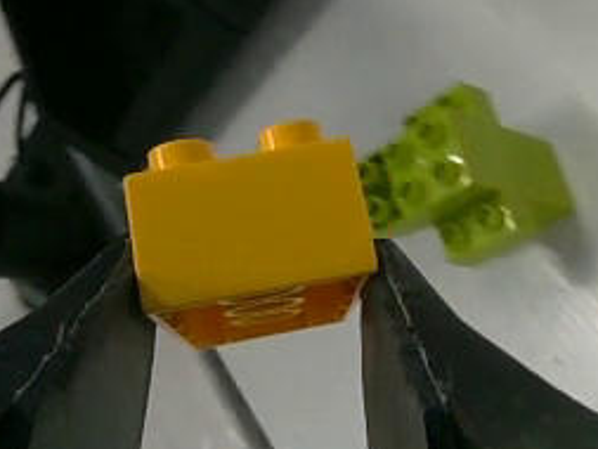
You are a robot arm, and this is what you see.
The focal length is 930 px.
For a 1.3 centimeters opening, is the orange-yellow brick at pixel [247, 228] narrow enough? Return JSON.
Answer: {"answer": false}
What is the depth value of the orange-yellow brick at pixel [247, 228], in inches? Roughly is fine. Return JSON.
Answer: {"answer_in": 5}
